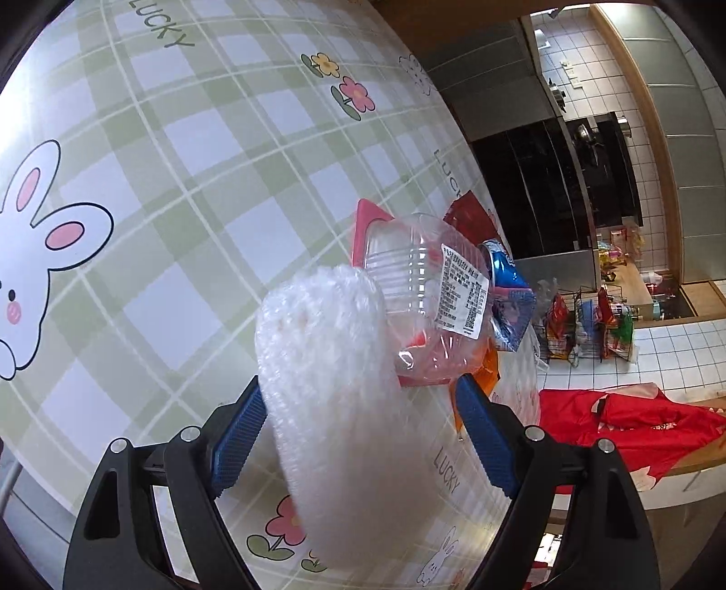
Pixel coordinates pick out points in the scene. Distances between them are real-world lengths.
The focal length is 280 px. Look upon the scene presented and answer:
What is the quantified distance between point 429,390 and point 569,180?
189.6 cm

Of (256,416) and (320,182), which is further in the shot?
(320,182)

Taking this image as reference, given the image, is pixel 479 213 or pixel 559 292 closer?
pixel 479 213

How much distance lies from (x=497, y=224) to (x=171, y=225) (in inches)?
18.38

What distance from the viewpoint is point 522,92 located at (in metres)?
1.180

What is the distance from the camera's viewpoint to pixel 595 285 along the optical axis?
1.441 m

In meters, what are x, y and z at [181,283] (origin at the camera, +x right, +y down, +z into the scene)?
(-0.077, -0.008, 0.102)

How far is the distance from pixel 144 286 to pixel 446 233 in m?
0.171

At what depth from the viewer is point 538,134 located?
128.5 centimetres

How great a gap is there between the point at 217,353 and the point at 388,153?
0.666 feet

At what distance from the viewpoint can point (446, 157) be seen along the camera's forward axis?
30.4 cm

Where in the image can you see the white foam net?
(336, 408)

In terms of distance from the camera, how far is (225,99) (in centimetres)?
11.5

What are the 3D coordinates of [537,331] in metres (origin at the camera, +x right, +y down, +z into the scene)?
(1.017, 0.170, 1.376)

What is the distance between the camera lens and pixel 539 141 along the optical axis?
1311mm

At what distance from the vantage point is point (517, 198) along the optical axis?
1631 millimetres

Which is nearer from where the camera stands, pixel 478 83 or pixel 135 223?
pixel 135 223

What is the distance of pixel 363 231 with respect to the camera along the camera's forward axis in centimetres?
18.4
